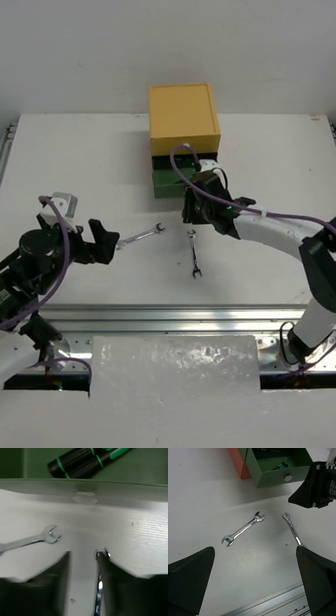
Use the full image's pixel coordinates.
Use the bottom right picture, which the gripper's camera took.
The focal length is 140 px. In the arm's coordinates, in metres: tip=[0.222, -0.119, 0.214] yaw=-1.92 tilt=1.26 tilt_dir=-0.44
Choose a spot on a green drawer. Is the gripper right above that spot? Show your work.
Green drawer: pixel (282, 469)
Going straight down, the gripper lands at: (235, 570)
Offset right in the image ≈ 0.090 m
Offset up in the image ≈ 0.232 m
Image right, in the arm's axes = (cos(yaw), sin(yaw)) = (cos(-1.92), sin(-1.92)) = (-0.342, -0.940)
Image up, in the arm's axes = (-sin(yaw), cos(yaw)) = (0.940, -0.342)
Move = offset right * image right + offset up * image up = 0.090 * (-0.342, -0.940) + 0.232 * (0.940, -0.342) = (0.187, -0.164) m
Goal = tip + move = (0.222, -0.119) + (0.187, -0.164) = (0.409, -0.283) m
Distance to move = sqrt(0.187^2 + (-0.164)^2) = 0.249 m
Lined up (within 0.02 m)? 0.249 >= 0.02, so no
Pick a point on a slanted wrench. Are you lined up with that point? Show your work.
Slanted wrench: pixel (243, 527)
Going straight down, the gripper lands at: (235, 570)
Offset right in the image ≈ 0.018 m
Offset up in the image ≈ 0.121 m
Image right, in the arm's axes = (cos(yaw), sin(yaw)) = (cos(-1.92), sin(-1.92)) = (-0.342, -0.940)
Image up, in the arm's axes = (-sin(yaw), cos(yaw)) = (0.940, -0.342)
Move = offset right * image right + offset up * image up = 0.018 * (-0.342, -0.940) + 0.121 * (0.940, -0.342) = (0.108, -0.058) m
Goal = tip + move = (0.222, -0.119) + (0.108, -0.058) = (0.330, -0.177) m
Distance to move = sqrt(0.108^2 + (-0.058)^2) = 0.123 m
Lined up (within 0.02 m)? 0.123 >= 0.02, so no
